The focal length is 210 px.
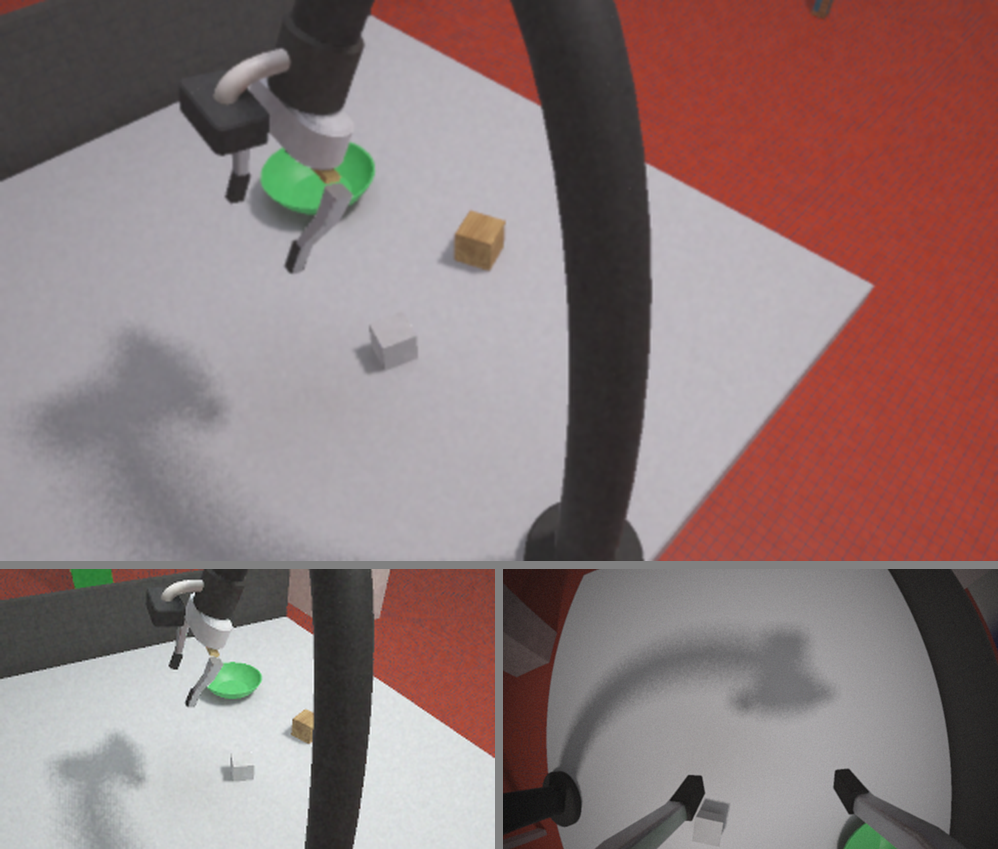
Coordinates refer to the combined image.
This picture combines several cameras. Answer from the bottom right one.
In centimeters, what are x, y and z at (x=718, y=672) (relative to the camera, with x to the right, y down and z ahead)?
(-4.5, -5.2, 29.0)

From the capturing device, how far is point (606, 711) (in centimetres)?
26.3

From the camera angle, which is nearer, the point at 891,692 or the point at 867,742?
the point at 867,742

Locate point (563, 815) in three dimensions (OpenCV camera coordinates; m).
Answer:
(-0.296, 0.155, 0.201)

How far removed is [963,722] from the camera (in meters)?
0.272

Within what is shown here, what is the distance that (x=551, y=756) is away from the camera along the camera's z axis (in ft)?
0.777

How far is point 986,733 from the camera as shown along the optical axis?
0.210 m

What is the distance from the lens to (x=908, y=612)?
0.370 meters

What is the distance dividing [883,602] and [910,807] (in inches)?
17.24

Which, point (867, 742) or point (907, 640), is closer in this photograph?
point (867, 742)

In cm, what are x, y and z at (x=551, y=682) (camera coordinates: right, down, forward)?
(-37.1, -5.8, 26.3)

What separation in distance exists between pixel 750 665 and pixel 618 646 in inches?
8.68

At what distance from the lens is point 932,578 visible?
0.283m

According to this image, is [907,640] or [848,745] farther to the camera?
[907,640]

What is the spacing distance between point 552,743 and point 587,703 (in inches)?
4.21

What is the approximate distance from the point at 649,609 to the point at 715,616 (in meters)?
0.120

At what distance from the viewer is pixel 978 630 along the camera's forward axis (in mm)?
203

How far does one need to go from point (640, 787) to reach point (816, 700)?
27.8 centimetres

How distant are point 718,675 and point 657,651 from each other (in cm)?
10.5

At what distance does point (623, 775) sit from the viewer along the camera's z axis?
0.246 m

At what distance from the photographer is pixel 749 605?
0.320m
